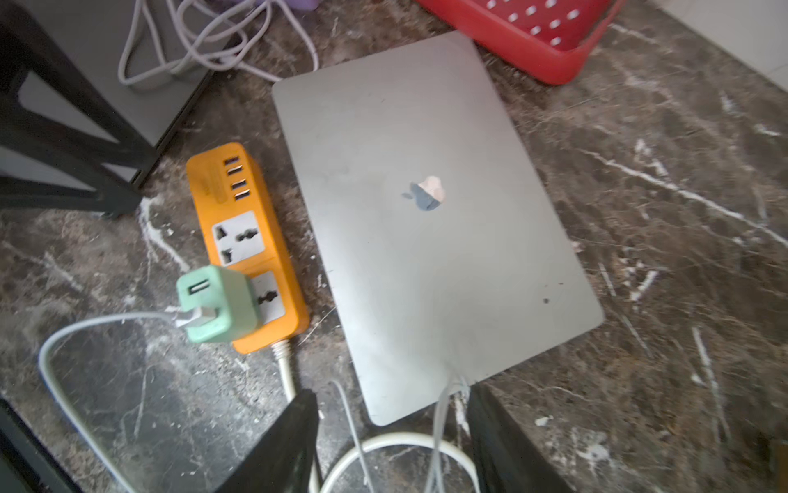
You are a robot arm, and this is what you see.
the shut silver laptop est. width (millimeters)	210
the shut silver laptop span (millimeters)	302
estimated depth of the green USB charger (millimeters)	163
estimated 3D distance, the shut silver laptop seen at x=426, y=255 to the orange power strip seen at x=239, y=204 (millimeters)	160
